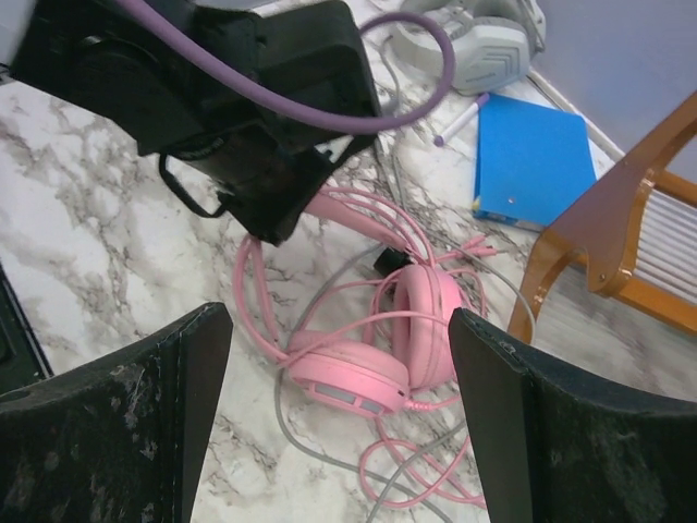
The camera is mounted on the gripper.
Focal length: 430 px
the ear cup seen at (346, 375) range from camera (cm) = 31
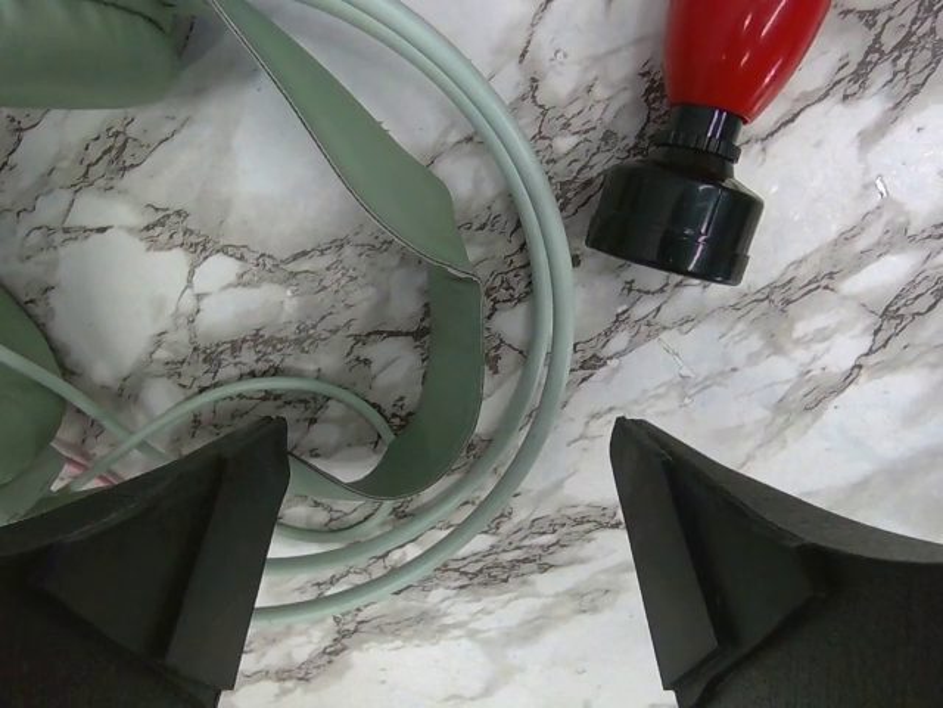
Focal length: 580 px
the mint headphones range from camera (cm) = 11
